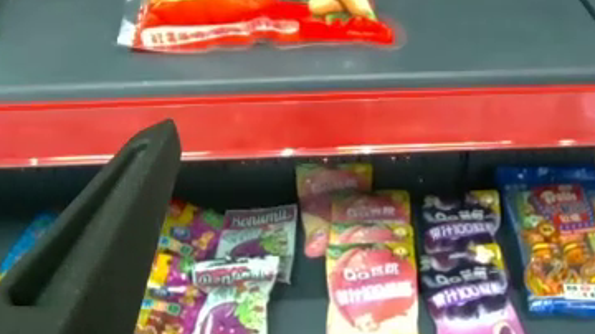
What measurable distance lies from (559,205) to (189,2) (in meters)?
0.586

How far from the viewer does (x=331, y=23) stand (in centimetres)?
37.0

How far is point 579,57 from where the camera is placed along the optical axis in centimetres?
34.5

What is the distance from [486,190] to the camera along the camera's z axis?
0.766 m

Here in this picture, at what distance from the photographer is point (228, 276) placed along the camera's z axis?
69.2 cm

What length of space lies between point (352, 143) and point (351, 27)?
0.276 ft

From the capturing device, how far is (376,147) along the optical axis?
0.345m

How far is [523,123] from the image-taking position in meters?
0.336

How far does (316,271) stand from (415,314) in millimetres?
144

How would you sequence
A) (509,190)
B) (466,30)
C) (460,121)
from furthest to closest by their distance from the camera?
(509,190) → (466,30) → (460,121)

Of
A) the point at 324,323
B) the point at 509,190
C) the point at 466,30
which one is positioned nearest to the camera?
the point at 466,30

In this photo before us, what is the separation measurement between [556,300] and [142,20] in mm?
559

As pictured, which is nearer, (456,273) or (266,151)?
(266,151)

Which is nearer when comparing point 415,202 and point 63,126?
point 63,126

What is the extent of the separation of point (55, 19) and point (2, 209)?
51.8 centimetres

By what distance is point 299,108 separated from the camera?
339 millimetres

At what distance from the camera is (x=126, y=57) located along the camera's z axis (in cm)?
37.6

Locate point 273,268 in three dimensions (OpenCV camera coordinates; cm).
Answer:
(-2.7, 12.9, 68.9)

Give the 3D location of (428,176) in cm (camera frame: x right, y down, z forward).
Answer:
(19.9, 1.5, 79.5)

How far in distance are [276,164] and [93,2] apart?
1.330ft

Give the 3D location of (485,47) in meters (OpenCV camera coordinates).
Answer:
(0.129, -0.082, 0.360)

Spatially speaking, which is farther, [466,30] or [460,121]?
[466,30]

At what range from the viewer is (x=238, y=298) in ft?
2.201
